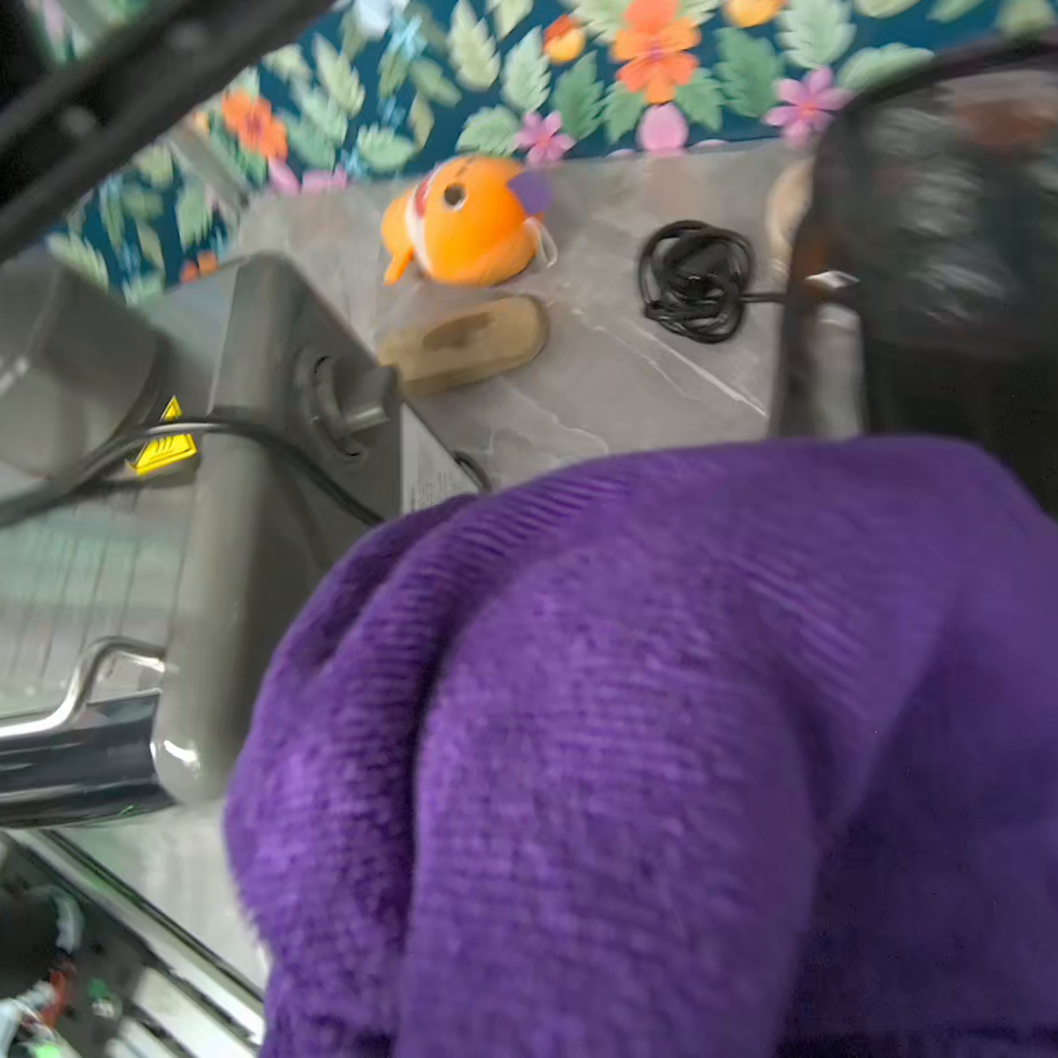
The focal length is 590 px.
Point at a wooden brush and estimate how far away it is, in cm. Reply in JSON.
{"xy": [462, 343], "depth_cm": 51.5}
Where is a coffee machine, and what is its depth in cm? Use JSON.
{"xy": [263, 424], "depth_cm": 22.2}
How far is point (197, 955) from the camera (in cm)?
43.5
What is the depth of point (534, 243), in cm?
53.6
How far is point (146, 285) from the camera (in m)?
0.787
